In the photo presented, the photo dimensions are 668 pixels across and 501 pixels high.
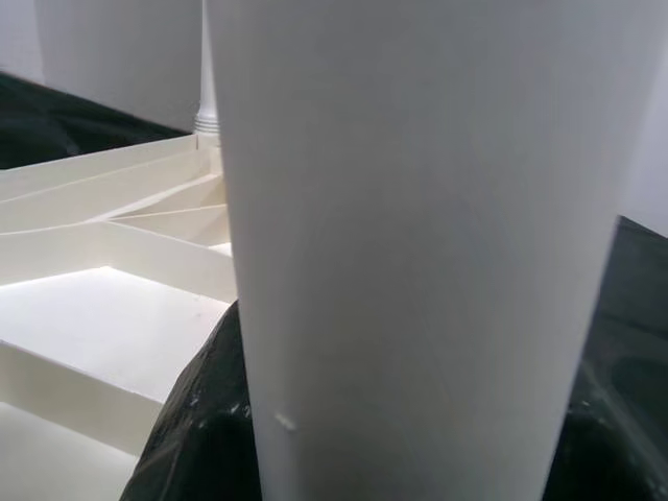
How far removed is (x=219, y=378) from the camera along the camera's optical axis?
2.42 inches

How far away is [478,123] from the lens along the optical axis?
4.7 cm

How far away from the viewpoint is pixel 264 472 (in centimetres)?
6.1

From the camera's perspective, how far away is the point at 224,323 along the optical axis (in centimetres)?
7.1

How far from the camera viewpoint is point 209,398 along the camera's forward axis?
0.059 metres

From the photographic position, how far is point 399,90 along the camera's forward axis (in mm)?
47

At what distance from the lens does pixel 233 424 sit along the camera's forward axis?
5.7cm

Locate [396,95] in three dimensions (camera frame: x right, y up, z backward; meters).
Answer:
(0.007, 0.017, -0.047)

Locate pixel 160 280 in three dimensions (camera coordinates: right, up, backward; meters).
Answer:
(-0.109, -0.022, -0.267)

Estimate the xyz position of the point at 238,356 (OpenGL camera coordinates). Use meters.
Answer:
(-0.014, -0.017, -0.064)

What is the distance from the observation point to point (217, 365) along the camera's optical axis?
6.3 cm

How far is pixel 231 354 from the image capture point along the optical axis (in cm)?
6.5
